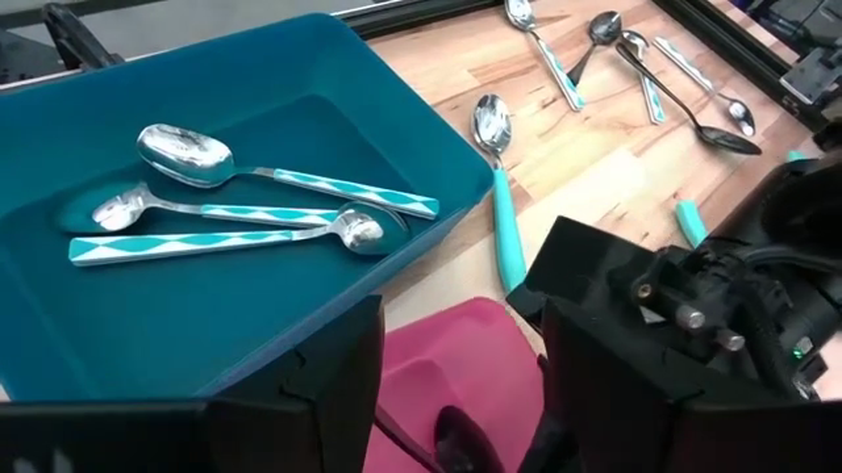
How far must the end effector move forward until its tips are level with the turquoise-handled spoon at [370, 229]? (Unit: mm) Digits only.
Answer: 181
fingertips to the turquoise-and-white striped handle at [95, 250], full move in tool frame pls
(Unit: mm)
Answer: left 199; down 32; forward 128
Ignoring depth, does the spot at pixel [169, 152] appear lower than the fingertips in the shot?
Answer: no
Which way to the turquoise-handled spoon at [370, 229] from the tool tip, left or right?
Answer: left
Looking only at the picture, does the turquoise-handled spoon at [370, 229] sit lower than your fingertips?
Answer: no
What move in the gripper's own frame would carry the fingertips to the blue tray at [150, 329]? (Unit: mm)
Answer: left 166; down 74; forward 111
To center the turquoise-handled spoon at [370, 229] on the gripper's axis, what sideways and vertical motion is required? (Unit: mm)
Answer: left 48; down 37
